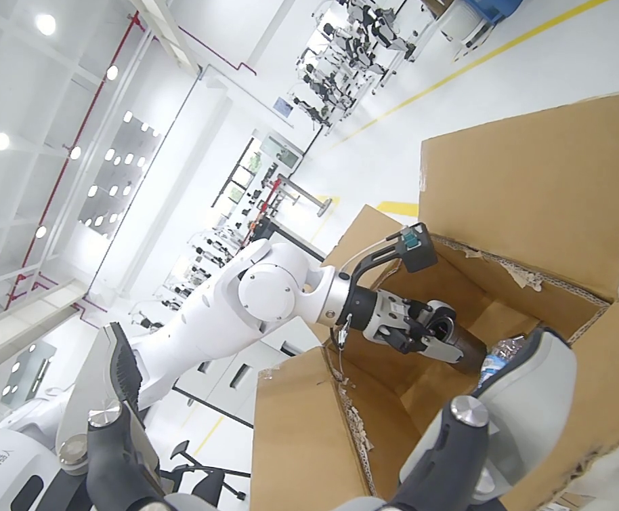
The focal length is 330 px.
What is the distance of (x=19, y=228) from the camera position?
431.2cm

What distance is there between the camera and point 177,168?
18.195ft

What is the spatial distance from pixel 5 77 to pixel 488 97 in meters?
4.59

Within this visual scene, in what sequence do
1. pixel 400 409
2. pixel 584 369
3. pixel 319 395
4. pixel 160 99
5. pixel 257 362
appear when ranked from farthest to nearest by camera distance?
pixel 160 99 > pixel 257 362 > pixel 400 409 > pixel 319 395 > pixel 584 369

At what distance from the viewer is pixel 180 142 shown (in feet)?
18.00

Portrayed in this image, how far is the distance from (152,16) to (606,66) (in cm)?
505.8

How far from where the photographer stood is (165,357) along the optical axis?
472 mm

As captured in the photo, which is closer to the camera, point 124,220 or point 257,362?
point 257,362

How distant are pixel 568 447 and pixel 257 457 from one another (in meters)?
0.29

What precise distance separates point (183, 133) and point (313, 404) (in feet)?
19.34

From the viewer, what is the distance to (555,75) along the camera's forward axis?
1861 millimetres

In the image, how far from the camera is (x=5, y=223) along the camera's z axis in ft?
13.02

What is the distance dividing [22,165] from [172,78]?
2590 mm

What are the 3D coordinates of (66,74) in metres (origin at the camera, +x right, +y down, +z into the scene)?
(-3.073, -2.300, 4.000)

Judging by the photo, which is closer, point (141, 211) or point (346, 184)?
point (346, 184)

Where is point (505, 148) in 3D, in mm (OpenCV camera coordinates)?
(163, -87, 294)

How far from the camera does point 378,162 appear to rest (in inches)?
142.47

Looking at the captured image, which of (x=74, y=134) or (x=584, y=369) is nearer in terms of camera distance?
(x=584, y=369)

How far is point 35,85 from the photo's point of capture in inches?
142.99

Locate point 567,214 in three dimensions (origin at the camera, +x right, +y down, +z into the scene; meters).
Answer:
(0.179, -0.027, 0.242)

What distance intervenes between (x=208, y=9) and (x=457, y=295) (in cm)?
605.3

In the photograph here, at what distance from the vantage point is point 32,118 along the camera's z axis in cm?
377.0

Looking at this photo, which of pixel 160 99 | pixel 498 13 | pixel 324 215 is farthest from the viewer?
pixel 160 99
